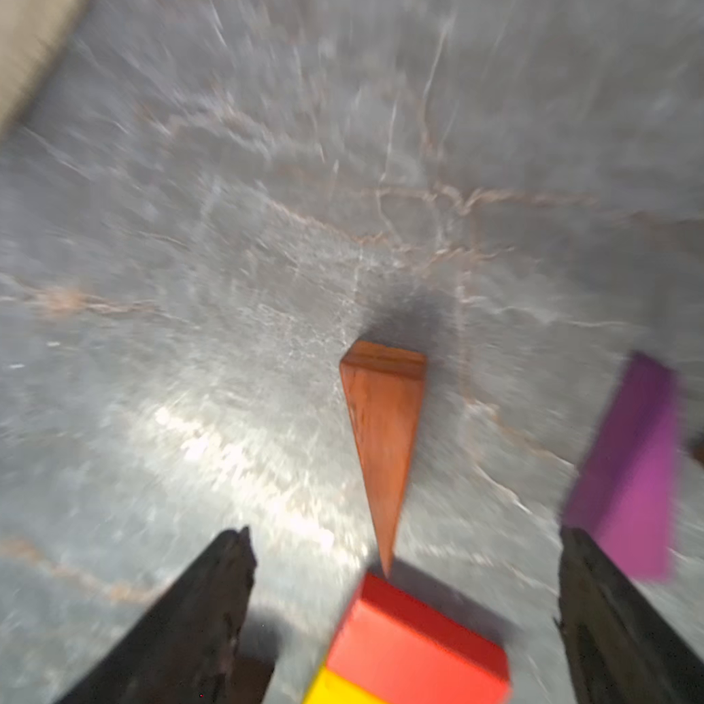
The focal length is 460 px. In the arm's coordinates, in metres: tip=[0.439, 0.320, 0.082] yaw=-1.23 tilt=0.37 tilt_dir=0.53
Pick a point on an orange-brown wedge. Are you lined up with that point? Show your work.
Orange-brown wedge: pixel (383, 433)
Spot straight below the gripper: (406, 473)
Gap right in the picture ≈ -0.007 m
Gap up in the picture ≈ 0.011 m
Picture right, in the arm's axes = (cos(yaw), sin(yaw)) = (cos(-1.23), sin(-1.23)) = (0.334, -0.942)
Picture up, in the arm's axes = (-sin(yaw), cos(yaw)) = (0.942, 0.334)
Move = gap right × picture right + gap up × picture up = -0.007 × (0.334, -0.942) + 0.011 × (0.942, 0.334) = (0.008, 0.010) m
Goal = tip + move = (0.439, 0.320) + (0.008, 0.010) = (0.447, 0.330) m
Distance to move = √(0.008² + 0.010²) = 0.013 m
Lined up (within 0.02 m)? 0.013 < 0.02, so yes
